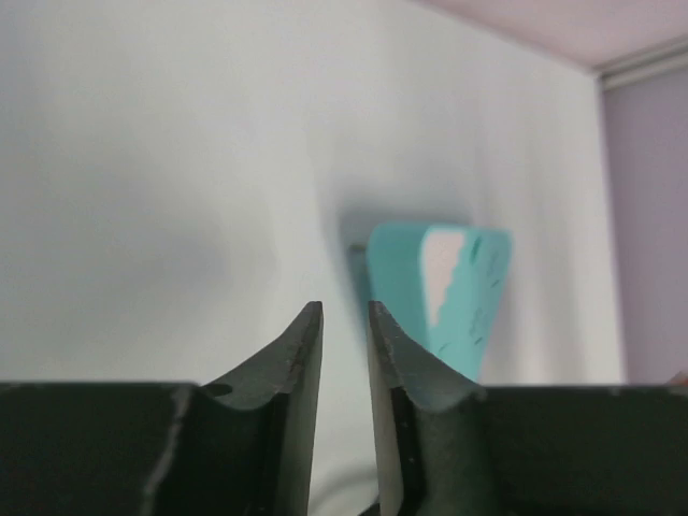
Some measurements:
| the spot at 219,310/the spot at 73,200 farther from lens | the spot at 219,310 |
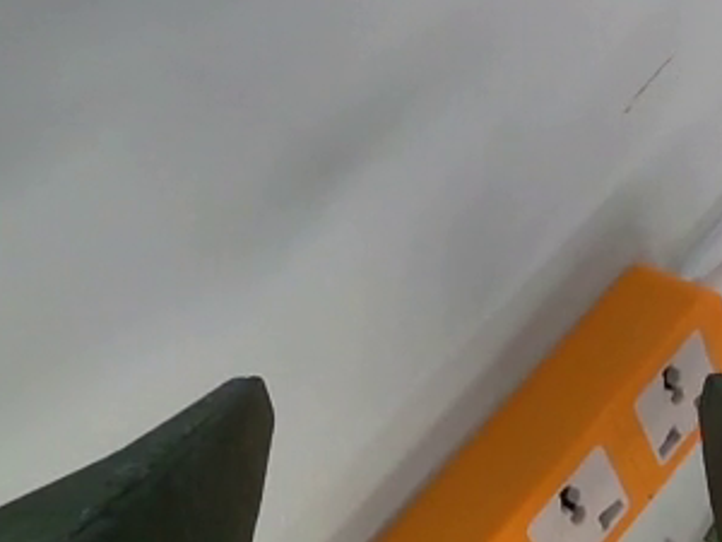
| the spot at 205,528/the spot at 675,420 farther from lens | the spot at 675,420 |
